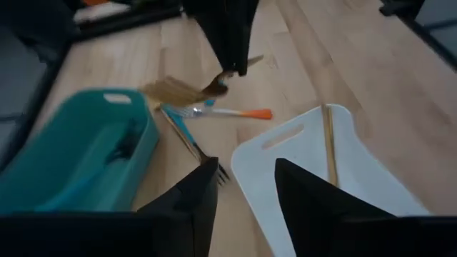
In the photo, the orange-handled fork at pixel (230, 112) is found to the left of the gripper.
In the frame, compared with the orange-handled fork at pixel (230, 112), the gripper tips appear lower.
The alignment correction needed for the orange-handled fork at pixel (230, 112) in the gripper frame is 11 millimetres left and 45 millimetres down.
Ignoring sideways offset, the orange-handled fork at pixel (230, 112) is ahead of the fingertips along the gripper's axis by 267 millimetres.
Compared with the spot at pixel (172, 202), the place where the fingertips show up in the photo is higher.
